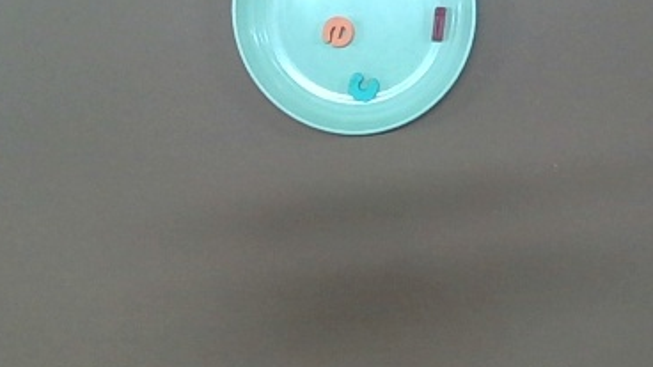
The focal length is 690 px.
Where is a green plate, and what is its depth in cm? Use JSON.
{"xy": [293, 50], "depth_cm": 57.7}
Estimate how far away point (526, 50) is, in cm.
57.9
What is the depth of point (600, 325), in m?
0.609
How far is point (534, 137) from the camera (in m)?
0.588
